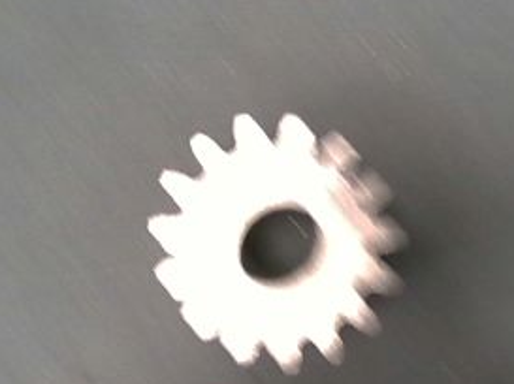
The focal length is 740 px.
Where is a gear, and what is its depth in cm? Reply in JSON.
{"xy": [296, 172], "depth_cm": 12.7}
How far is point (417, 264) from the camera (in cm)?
14.7
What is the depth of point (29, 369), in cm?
14.4
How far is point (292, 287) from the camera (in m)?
0.128
